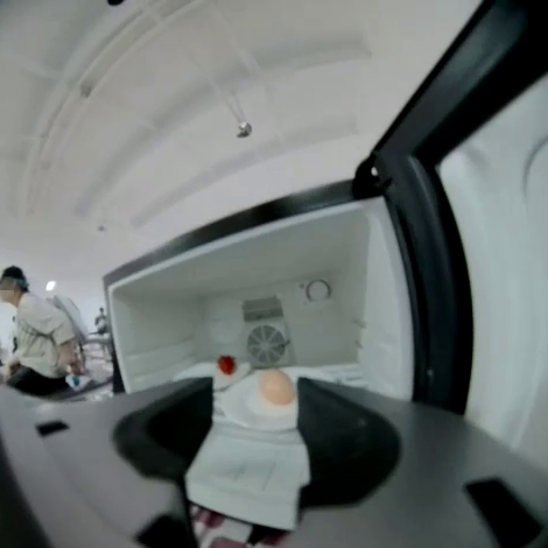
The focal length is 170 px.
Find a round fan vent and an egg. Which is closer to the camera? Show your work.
Round fan vent: pixel (267, 345), depth ≈ 34.2 cm
Egg: pixel (275, 384), depth ≈ 20.1 cm
Compare the depths: 20.1 < 34.2
Closer: egg
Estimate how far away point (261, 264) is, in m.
0.221
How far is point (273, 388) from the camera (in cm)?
19.9
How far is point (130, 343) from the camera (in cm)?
25.0
